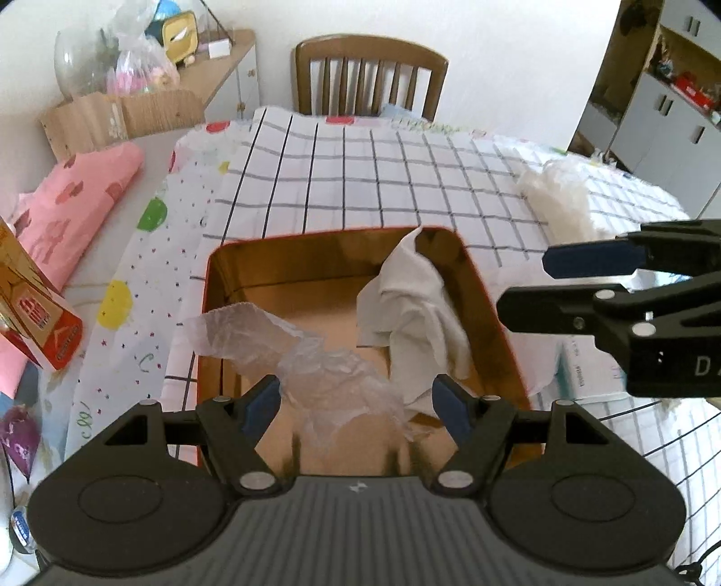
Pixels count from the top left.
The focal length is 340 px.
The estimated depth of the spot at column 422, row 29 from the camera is 79.5 cm.
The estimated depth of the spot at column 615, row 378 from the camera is 22.0 cm.
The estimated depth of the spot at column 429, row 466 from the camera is 19.9 cm.
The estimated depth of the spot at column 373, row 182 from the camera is 36.5 cm.
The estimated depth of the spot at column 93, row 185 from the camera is 31.5 cm.
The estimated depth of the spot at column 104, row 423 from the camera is 19.1 cm.
